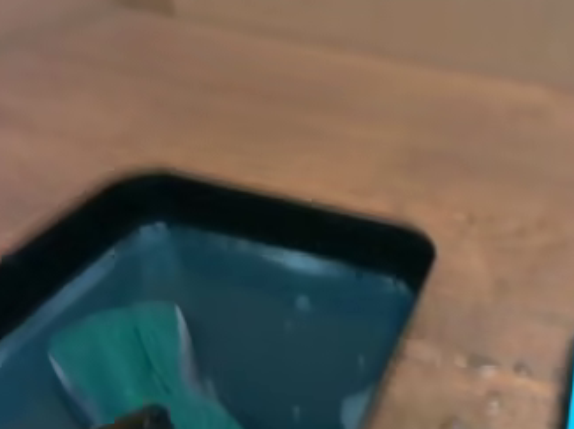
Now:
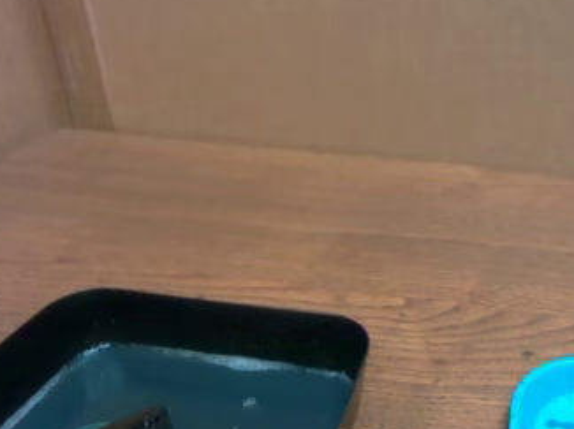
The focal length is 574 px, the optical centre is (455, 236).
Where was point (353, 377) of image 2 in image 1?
[414, 290]
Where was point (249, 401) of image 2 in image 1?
[302, 300]
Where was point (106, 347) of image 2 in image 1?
[162, 229]
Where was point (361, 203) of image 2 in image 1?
[425, 114]
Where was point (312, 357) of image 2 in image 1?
[371, 263]
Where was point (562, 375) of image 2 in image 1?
out of view
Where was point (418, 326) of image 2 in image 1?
[480, 244]
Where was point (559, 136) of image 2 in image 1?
out of view
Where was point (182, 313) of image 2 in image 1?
[241, 202]
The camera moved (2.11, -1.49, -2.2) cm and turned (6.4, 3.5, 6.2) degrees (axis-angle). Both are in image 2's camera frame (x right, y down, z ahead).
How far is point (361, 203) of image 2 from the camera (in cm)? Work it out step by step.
Same point in image 1: (425, 114)
Lens distortion: small
Without the rotation = (425, 114) rotated by (-6.4, -3.5, -6.2) degrees = (381, 185)
Parallax in x = 381 − 361 = 20 px
Pixels from centre = 381 − 455 = -74 px
Depth = (focal length × move right − pixels from centre × move ahead) ÷ parallax = (574 × 2.11 − (-74) × (-2.2)) ÷ 20 = (1211.14 − 162.8) ÷ 20 = 1048.34 ÷ 20 = 52.4 cm
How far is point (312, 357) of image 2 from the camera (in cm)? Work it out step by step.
Same point in image 1: (371, 263)
Lens distortion: small
Without the rotation = (371, 263) rotated by (-6.4, -3.5, -6.2) degrees = (341, 340)
Parallax in x = 341 − 312 = 29 px
Pixels from centre = 341 − 455 = -114 px
Depth = (focal length × move right − pixels from centre × move ahead) ÷ parallax = (574 × 2.11 − (-114) × (-2.2)) ÷ 29 = (1211.14 − 250.8) ÷ 29 = 960.34 ÷ 29 = 33.1 cm
